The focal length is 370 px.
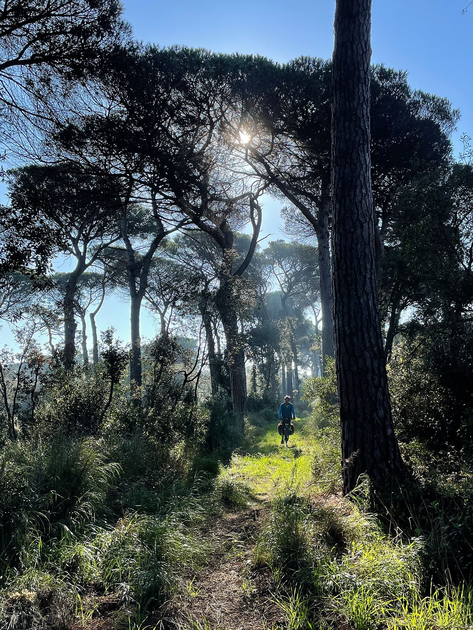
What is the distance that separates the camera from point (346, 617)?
2.18 meters

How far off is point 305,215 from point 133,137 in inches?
222

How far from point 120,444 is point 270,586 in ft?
11.3

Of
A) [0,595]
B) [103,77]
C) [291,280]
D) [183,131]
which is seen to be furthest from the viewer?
[291,280]

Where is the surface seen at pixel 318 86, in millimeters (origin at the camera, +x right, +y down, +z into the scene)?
(2002, -5564, 9047)

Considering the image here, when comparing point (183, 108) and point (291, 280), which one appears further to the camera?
point (291, 280)

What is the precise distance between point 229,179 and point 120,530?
10947 mm

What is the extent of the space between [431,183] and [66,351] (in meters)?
9.13

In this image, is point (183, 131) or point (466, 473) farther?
point (183, 131)

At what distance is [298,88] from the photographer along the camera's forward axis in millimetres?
9227

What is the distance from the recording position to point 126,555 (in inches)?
115

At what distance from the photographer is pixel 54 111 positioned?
648 cm

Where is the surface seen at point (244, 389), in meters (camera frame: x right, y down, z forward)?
(0.29, 2.59, 12.88)

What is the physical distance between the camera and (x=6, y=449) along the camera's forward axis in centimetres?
459

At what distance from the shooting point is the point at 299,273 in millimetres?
28281

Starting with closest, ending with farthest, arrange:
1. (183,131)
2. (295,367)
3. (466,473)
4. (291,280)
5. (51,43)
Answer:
(466,473) → (51,43) → (183,131) → (291,280) → (295,367)

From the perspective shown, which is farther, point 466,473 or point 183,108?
point 183,108

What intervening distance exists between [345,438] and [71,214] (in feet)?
26.4

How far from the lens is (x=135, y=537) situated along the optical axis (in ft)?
10.1

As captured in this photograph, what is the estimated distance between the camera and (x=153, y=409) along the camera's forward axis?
286 inches

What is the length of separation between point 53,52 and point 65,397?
5498 millimetres

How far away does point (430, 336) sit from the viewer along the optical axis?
21.5 ft

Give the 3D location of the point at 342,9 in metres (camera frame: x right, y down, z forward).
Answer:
(1.34, -3.87, 4.70)
